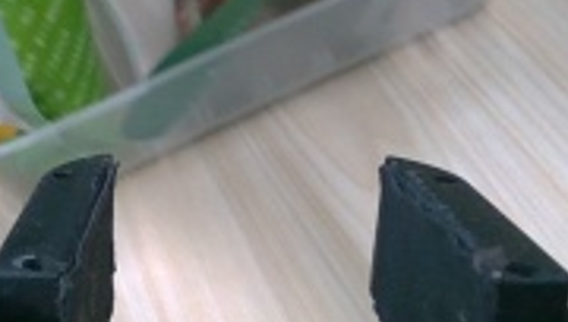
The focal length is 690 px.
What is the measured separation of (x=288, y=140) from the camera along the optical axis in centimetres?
27.0

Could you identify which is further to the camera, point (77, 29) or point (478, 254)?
point (77, 29)

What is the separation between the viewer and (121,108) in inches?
8.86

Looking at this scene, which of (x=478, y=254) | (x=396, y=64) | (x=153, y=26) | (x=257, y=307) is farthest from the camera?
(x=153, y=26)

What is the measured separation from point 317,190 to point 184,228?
5.0 centimetres

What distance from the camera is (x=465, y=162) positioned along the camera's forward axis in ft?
0.841

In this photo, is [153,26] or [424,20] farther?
[153,26]

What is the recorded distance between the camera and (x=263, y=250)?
0.244 metres

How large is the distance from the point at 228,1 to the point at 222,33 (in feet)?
0.035

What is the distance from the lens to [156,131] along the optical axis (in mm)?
248

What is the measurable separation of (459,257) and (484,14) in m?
0.233

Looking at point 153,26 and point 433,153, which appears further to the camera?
point 153,26

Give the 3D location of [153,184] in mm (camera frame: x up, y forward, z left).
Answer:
(-9, 263, 51)

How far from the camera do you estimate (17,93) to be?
0.707 feet

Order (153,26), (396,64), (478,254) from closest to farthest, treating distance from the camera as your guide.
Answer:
1. (478,254)
2. (396,64)
3. (153,26)

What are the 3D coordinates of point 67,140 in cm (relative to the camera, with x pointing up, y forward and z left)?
(0.7, 22.3, 7.3)

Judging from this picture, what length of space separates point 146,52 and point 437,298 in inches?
9.39

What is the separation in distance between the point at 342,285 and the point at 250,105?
0.257 ft

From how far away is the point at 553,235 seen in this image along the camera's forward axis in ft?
0.780

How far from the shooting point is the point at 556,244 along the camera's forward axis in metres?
0.236

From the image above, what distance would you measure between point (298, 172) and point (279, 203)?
1.5 cm

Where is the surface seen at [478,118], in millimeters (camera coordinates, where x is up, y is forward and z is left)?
(16, 267, -70)

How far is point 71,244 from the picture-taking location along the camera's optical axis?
0.075m
